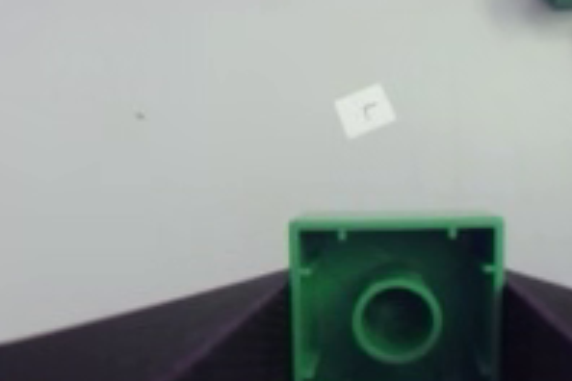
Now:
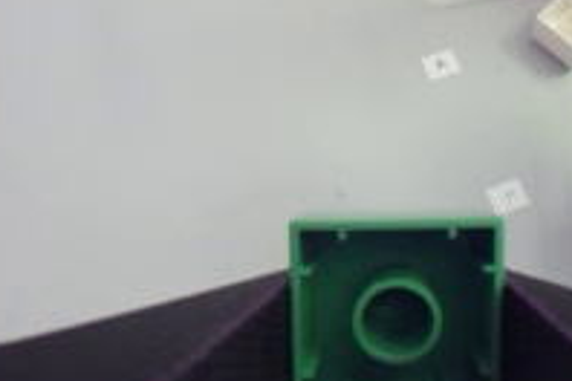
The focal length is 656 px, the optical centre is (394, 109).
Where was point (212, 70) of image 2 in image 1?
out of view
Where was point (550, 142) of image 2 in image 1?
[431, 30]
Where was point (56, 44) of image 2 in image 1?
out of view
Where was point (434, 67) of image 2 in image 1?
out of view
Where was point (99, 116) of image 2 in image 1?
out of view
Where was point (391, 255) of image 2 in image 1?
on the gripper
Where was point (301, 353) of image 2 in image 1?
on the gripper
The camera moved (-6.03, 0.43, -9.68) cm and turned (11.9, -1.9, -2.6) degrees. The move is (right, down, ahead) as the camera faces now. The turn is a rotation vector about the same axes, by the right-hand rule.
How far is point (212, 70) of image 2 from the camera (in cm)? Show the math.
In image 1: out of view, so can't triangulate
Depth by eye ~ 36.7 cm
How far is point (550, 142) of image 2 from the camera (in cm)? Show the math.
In image 1: (431, 30)
Lens distortion: small
With the camera's turn undone = (431, 30) rotated by (-11.9, 1.9, 2.6) degrees = (453, 169)
Shift in x = 453 - 550 = -97 px
Pixels from centre = 453 - 394 = 59 px
Depth = (focal length * move right - pixels from centre * move ahead) / shift = (656 * (-6.03) - 59 * (-9.68)) / (-97) = (-3955.68 - (-571.12)) / (-97) = -3384.56 / (-97) = 34.9 cm
